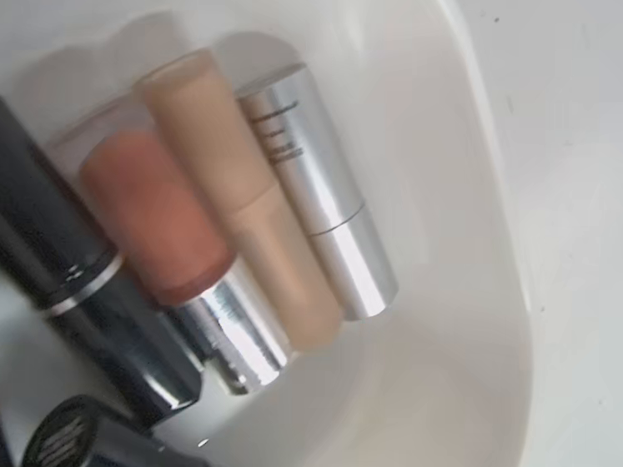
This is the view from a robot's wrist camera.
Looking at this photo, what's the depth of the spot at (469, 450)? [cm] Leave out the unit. 17.2
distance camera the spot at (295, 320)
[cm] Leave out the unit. 16.9
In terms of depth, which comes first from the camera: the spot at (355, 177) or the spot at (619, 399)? spot at (355, 177)
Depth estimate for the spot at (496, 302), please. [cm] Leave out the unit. 17.3
